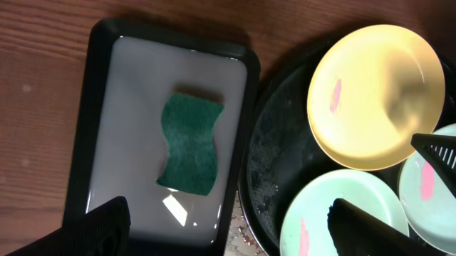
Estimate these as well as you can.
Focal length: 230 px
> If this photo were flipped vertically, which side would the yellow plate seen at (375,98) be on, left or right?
right
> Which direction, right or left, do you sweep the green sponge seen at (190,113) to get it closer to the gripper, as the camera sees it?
right
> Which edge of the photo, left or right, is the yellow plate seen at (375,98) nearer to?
right
